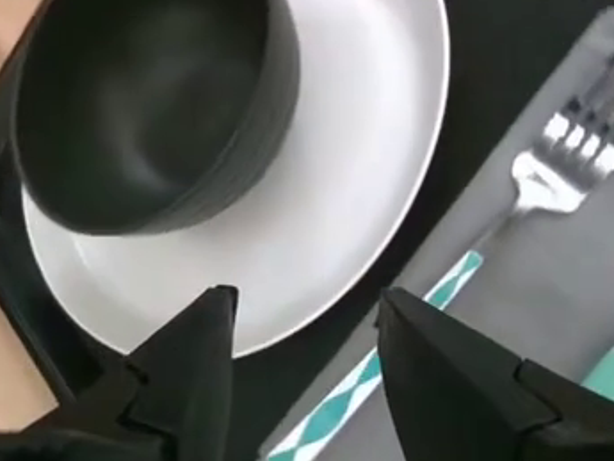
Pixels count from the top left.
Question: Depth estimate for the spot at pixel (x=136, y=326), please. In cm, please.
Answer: 30.1 centimeters

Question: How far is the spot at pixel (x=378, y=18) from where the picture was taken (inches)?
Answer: 11.0 inches

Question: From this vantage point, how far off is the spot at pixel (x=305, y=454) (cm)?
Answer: 24.7 centimeters

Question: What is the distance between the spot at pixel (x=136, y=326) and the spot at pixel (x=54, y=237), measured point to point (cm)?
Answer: 8.3 centimeters

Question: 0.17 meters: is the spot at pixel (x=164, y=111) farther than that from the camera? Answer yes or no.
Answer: Yes

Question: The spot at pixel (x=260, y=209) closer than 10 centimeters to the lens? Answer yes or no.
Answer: No

